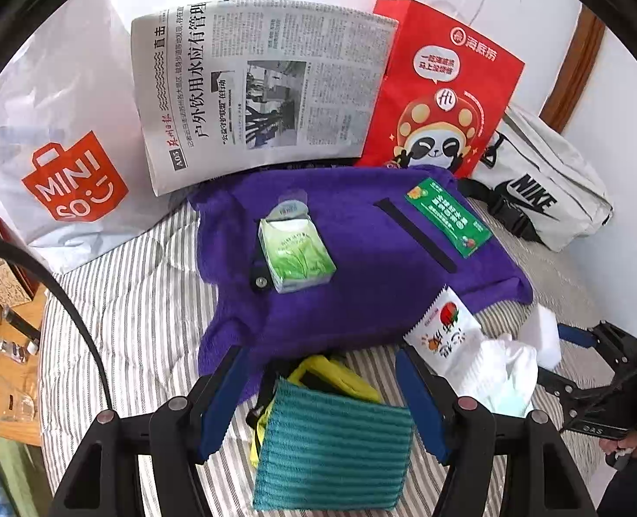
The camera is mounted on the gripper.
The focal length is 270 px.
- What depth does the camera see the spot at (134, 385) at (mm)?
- The depth is 172 millimetres.
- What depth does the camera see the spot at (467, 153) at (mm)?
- The depth is 371 millimetres.
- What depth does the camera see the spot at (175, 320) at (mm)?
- The depth is 216 millimetres.
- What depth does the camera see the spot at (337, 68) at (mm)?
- The depth is 238 millimetres.
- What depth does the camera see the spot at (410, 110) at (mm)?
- The depth is 298 millimetres.
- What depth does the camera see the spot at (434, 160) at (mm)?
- The depth is 368 millimetres.
